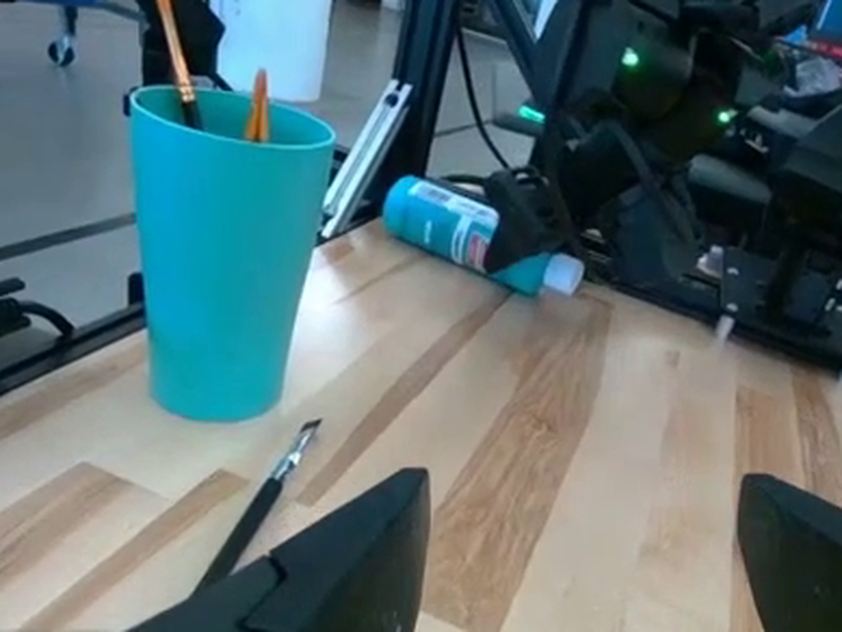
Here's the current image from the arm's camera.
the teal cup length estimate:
14.2 centimeters
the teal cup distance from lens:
25.9 centimeters
